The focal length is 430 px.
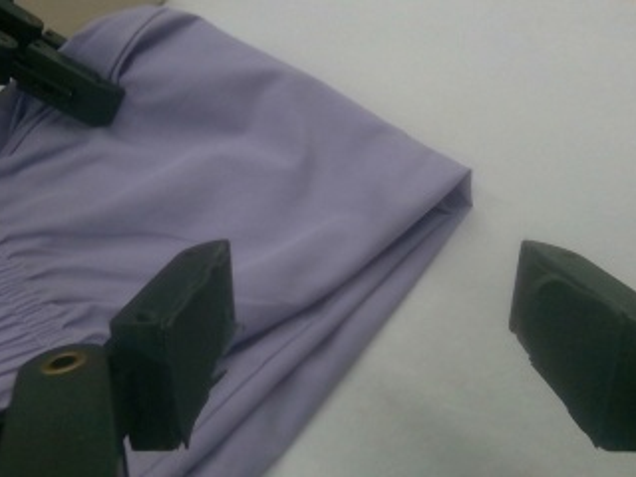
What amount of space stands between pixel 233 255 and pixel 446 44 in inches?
9.04

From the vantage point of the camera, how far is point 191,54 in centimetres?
24.2

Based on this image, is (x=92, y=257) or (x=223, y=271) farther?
(x=92, y=257)

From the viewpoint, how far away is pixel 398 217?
0.603 ft

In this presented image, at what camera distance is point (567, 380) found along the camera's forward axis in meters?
0.076

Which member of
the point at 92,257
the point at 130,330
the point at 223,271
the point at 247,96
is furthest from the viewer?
the point at 247,96

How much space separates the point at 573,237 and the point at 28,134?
0.291 m

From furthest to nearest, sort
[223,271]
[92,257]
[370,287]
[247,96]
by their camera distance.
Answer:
[247,96], [92,257], [370,287], [223,271]

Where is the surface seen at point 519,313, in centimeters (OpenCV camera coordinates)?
(4.3, 1.6, 9.0)

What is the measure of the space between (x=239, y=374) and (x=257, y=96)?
14.5cm

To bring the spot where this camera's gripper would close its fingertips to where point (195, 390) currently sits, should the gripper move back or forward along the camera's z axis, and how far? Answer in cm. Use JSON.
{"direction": "back", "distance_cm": 3.4}

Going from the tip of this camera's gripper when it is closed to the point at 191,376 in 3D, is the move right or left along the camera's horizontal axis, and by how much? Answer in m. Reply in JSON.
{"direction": "left", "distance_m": 0.035}

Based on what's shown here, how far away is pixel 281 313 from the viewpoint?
6.59 inches

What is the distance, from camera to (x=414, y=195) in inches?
7.38

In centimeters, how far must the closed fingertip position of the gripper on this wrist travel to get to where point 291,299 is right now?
6.4

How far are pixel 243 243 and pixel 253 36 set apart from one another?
9.35 inches

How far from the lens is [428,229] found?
193mm

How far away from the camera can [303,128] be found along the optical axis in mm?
222

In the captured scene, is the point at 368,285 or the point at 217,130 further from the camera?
the point at 217,130

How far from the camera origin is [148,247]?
8.09 inches

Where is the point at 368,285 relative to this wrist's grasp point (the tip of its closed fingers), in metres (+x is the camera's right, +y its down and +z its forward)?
(0.007, 0.012, 0.064)

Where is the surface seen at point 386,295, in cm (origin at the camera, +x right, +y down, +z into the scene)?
(2.8, 2.3, 17.4)

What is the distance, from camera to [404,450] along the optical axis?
5.44 inches

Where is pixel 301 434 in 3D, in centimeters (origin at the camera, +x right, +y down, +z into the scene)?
(-0.6, 6.6, 14.6)

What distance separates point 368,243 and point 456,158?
84 millimetres

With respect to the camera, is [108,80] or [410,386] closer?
[410,386]

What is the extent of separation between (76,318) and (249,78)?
143mm
